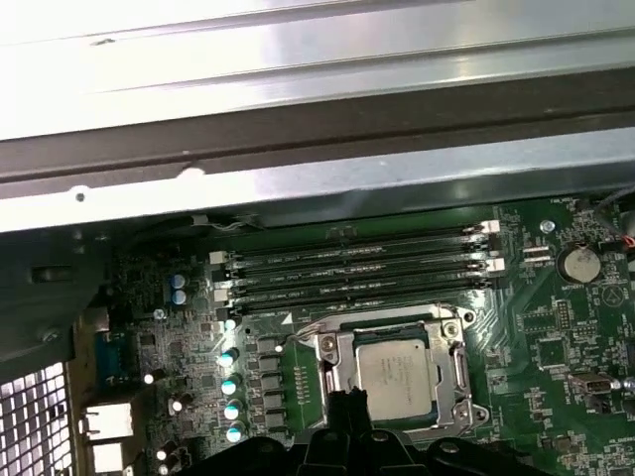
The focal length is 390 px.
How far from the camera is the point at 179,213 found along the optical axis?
83 mm

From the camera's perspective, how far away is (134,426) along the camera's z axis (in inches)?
7.78

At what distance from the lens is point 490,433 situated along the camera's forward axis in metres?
0.222

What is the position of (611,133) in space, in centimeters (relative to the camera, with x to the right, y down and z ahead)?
(6.0, -2.2, 7.8)

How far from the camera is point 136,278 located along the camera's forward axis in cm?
22.8

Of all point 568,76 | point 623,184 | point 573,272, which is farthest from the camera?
point 573,272

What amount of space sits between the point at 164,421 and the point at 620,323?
268mm

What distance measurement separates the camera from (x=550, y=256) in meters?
0.225

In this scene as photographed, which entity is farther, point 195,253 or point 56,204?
point 195,253

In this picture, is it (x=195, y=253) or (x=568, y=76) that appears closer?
(x=568, y=76)

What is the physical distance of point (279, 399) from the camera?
8.56 inches

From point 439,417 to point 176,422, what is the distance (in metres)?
0.149

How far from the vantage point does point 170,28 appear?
258mm

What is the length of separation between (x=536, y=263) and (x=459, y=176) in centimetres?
17.8

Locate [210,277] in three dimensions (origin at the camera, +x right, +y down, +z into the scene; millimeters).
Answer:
(-61, 19, 227)

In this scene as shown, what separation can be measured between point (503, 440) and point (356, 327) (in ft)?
0.346

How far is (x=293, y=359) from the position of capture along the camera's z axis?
225 mm
